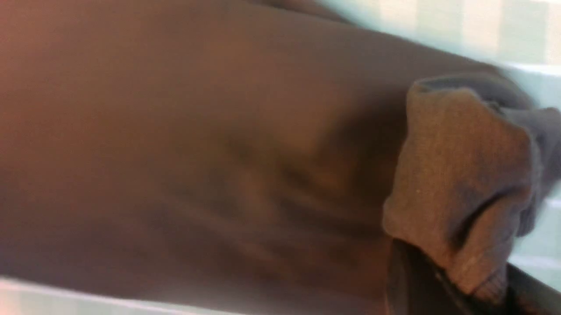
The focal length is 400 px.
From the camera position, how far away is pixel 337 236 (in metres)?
0.21

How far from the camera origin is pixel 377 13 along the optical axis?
22.8 cm

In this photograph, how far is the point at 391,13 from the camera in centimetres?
22.8

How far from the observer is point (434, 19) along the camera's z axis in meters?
0.23

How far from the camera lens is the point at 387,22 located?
9.00 inches

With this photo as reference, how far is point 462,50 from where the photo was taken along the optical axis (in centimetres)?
22.7
